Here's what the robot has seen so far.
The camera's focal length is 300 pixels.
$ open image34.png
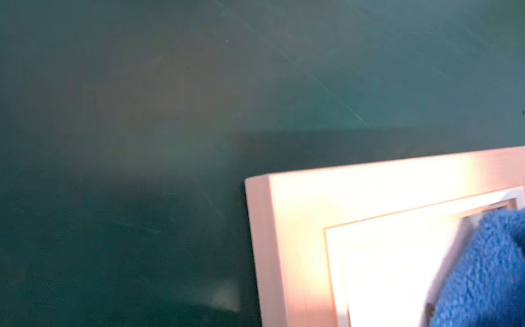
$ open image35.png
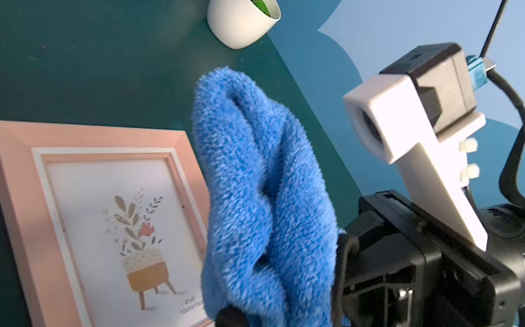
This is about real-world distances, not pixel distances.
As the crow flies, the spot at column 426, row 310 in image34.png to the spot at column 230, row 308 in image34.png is seventy-four millimetres.
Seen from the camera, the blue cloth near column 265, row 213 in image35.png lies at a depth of one hundred nine millimetres.
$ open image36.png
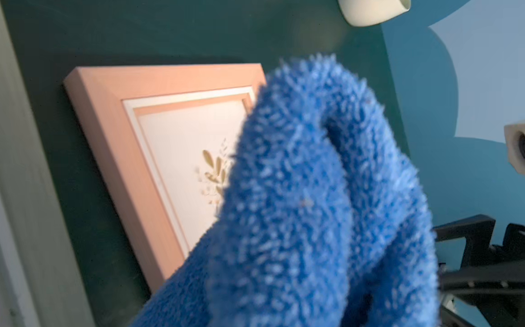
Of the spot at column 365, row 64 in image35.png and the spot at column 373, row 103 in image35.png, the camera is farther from the spot at column 365, row 64 in image35.png.
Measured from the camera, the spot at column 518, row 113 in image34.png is one hundred fifty-two millimetres away.
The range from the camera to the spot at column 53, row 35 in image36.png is one hundred seventy-nine millimetres.
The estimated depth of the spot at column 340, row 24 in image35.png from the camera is five hundred twenty-five millimetres.
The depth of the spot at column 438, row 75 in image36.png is four hundred ninety-three millimetres.
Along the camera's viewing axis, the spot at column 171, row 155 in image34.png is ninety-five millimetres out.
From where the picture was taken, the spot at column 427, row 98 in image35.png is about one hundred thirteen millimetres away.
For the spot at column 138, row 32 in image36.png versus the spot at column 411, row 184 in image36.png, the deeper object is the spot at column 138, row 32 in image36.png.
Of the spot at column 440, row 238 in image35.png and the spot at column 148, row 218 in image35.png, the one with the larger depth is the spot at column 148, row 218 in image35.png.
